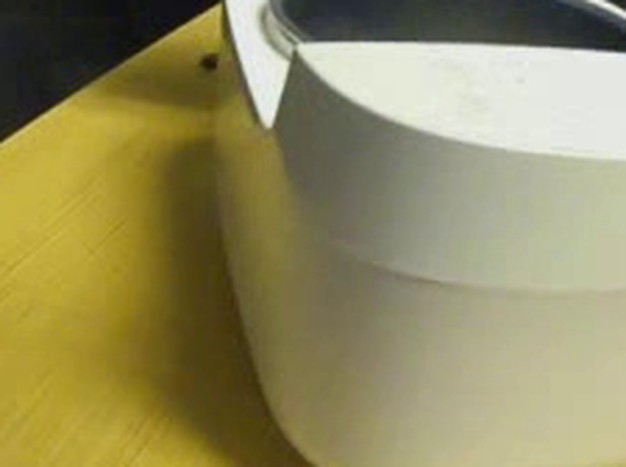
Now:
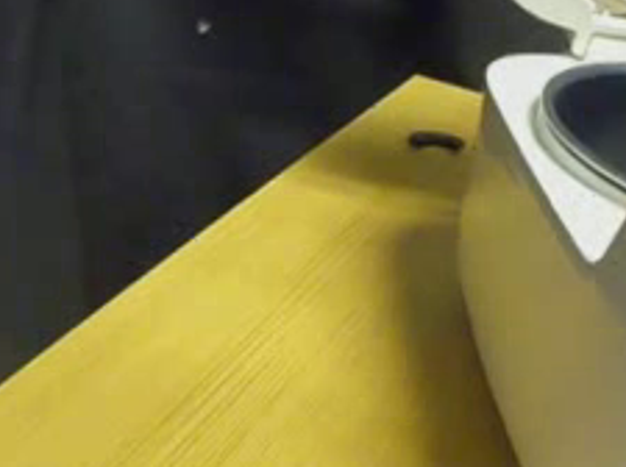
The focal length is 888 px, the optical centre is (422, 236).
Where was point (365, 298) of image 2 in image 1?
[130, 214]
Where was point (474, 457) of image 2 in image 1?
[216, 360]
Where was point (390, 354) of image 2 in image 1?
[148, 267]
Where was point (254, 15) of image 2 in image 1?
out of view
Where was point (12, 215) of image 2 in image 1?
out of view
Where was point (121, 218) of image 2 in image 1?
out of view
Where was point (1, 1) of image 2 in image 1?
out of view
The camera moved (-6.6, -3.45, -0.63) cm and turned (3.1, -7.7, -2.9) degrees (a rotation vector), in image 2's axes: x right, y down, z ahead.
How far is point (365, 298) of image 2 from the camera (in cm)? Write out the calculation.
In image 1: (130, 214)
Lens distortion: too large to triangulate
Estimated depth ≈ 51.4 cm
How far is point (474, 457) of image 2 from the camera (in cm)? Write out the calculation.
In image 1: (216, 360)
Lens distortion: too large to triangulate
Estimated depth ≈ 40.8 cm
